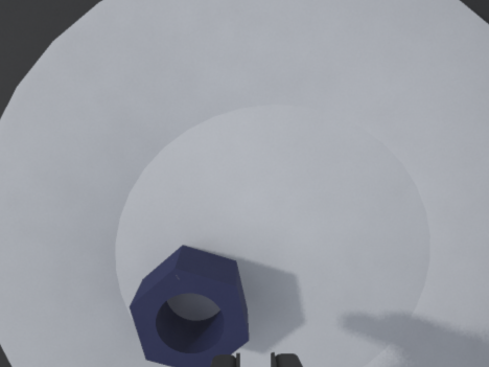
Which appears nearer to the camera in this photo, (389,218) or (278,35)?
(278,35)

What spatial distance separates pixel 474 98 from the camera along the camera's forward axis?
0.427 ft

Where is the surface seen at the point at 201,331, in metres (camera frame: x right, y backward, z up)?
(-0.017, -0.150, -0.058)

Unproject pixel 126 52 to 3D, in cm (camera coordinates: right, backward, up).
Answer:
(-3.8, -12.4, 4.2)

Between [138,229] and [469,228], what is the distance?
0.13 m

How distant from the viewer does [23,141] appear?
5.07 inches

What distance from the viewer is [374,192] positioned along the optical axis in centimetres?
14.6

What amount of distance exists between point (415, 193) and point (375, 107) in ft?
0.12

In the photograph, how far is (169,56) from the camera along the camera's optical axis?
4.95 inches

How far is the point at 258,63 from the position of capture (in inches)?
5.08

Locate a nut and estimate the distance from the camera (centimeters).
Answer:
[184,334], 14.8 centimeters

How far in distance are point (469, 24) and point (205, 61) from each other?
0.278 ft

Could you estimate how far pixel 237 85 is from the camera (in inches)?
5.23

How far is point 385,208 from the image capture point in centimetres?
14.8

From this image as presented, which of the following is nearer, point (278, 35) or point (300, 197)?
point (278, 35)

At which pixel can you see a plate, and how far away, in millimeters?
(260, 174), 144 millimeters

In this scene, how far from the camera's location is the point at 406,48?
0.13 meters

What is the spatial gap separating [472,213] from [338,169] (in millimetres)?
53
